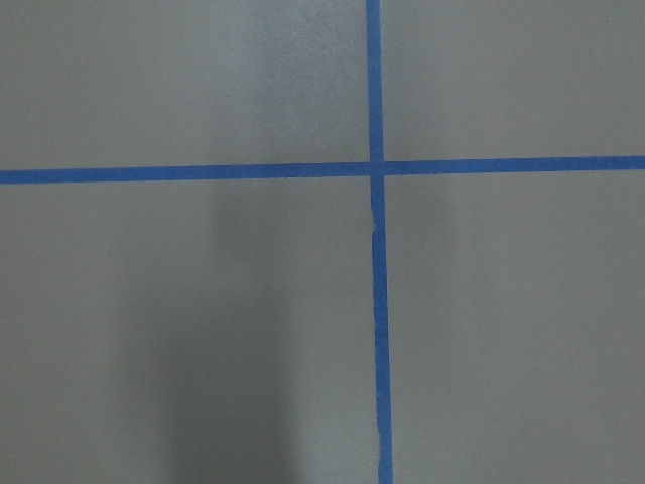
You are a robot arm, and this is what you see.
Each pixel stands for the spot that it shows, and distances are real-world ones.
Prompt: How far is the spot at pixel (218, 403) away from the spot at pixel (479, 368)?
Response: 0.184m

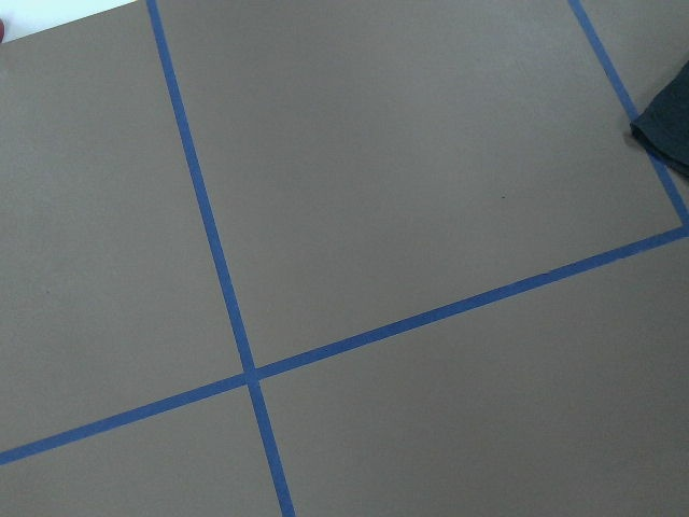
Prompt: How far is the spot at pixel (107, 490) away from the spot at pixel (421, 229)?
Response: 0.341m

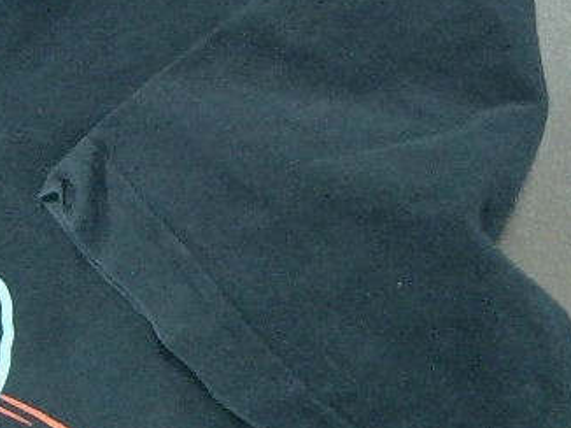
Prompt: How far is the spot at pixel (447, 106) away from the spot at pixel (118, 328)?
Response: 0.118m

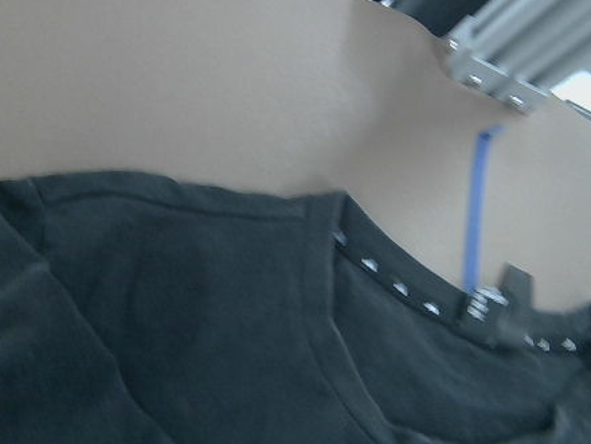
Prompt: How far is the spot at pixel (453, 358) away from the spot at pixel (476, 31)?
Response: 0.191m

